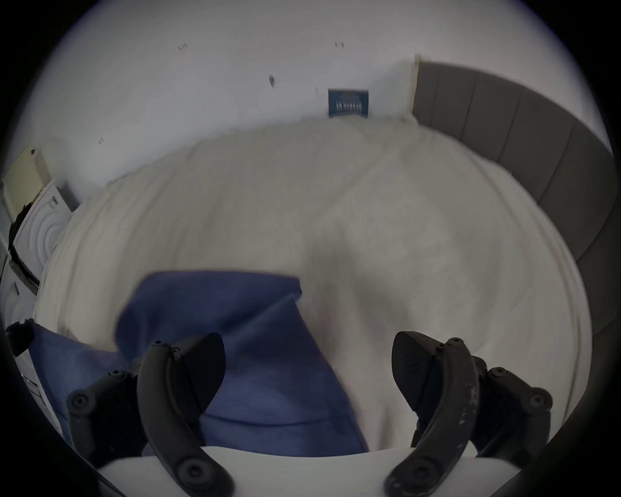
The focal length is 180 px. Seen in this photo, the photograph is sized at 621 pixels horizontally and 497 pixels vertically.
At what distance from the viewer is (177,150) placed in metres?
0.53

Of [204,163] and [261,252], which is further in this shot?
[204,163]

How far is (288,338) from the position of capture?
13.3 cm

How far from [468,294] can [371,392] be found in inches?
5.32

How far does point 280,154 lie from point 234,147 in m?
0.18

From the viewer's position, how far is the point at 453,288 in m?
0.14

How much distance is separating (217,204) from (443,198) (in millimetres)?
342

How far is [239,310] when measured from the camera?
0.477ft

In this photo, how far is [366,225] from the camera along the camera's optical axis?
0.20 meters

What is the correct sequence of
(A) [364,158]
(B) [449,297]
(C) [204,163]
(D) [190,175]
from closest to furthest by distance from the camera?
(B) [449,297] → (A) [364,158] → (D) [190,175] → (C) [204,163]

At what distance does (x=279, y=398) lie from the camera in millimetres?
104

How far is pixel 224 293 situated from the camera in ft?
0.50

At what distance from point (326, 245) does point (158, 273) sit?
206mm

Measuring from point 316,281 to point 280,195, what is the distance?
0.470 ft

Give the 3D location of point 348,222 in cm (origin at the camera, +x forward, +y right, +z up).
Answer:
(20.3, 4.2, 3.0)

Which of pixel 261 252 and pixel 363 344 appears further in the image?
pixel 261 252

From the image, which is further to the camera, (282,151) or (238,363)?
(282,151)

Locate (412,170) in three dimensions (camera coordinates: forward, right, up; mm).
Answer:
(269, 176, 136)

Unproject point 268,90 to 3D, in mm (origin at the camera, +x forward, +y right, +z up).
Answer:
(536, -165, 627)

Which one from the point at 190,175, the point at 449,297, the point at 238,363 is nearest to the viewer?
the point at 238,363

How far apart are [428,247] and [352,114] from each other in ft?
2.43

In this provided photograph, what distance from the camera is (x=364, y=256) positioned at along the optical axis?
0.573 feet

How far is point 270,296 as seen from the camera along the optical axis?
15.2cm
